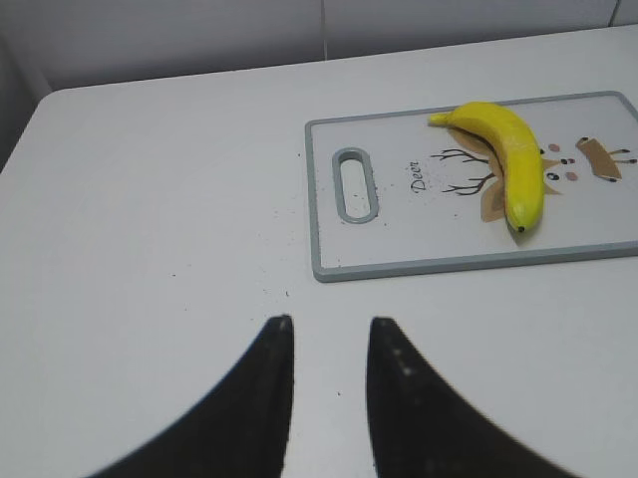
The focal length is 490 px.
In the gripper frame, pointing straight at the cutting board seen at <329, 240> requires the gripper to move down.
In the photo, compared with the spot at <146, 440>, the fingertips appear higher.
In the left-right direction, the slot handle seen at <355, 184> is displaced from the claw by 3.2 cm right.
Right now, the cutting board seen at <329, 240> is 32.9 cm from the gripper tips.
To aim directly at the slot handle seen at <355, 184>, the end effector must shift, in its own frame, down.
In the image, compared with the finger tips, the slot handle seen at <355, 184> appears higher.
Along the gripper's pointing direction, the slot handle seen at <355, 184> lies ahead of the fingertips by 38.0 cm.
